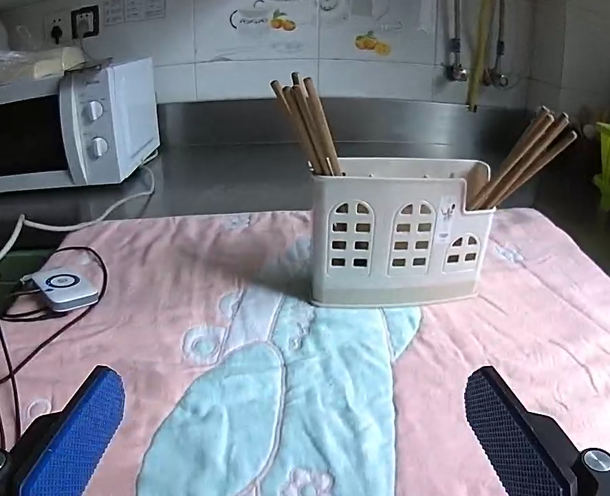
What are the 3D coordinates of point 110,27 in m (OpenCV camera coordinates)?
(-0.528, -0.603, 0.958)

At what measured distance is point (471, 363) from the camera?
36.4 centimetres

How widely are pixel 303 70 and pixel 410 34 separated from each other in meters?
0.319

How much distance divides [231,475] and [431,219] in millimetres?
292

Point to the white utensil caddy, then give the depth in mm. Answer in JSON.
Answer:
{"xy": [397, 241], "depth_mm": 413}

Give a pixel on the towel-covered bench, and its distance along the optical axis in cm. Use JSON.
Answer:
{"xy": [601, 327], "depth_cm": 39.1}

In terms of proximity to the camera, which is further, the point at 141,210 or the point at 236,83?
the point at 236,83

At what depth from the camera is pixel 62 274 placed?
455 millimetres

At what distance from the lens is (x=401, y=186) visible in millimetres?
384

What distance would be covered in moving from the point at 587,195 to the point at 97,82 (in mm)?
1095

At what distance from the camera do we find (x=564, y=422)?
0.289 m

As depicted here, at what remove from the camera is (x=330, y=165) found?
0.375 metres

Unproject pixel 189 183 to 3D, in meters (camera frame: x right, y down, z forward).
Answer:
(-0.232, -0.131, 0.827)

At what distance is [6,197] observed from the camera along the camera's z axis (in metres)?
0.794

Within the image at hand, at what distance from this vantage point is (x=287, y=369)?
1.184ft

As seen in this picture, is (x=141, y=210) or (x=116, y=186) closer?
(x=141, y=210)

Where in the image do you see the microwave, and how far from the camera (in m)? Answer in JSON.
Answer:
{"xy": [56, 128], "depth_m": 0.736}

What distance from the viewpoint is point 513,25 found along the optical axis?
1015mm

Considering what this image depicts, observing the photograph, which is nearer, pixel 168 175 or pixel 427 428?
pixel 427 428

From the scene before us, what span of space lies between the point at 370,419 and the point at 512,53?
1.174 metres
